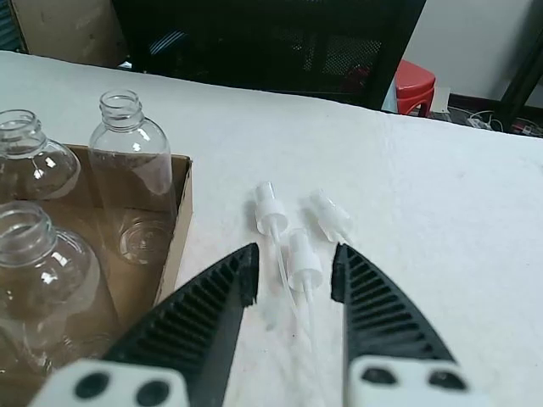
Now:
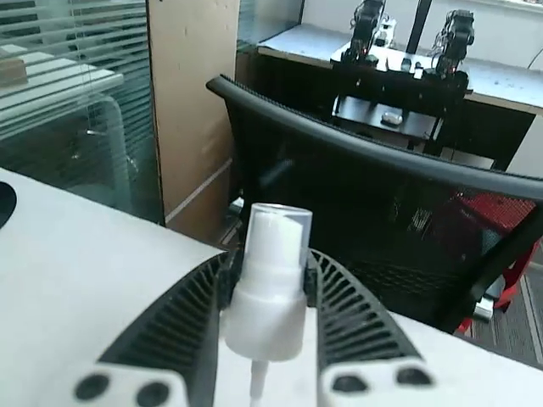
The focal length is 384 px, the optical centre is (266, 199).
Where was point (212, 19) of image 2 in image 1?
out of view
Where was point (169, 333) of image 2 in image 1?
on the gripper
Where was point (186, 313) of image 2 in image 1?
on the gripper
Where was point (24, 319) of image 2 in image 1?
out of view
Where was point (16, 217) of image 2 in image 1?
out of view
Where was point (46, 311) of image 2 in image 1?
out of view
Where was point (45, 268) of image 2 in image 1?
out of view
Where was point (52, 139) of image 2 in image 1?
out of view
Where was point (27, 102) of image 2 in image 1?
out of view
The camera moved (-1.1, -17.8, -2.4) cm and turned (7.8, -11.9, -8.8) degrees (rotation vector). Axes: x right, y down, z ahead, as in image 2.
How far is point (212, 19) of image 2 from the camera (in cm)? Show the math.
Same point in image 1: out of view, so can't triangulate
Depth by eye ≈ 106.2 cm
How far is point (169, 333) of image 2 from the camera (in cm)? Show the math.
Same point in image 1: it moves with the camera, so can't triangulate
Depth by eye ≈ 9.3 cm
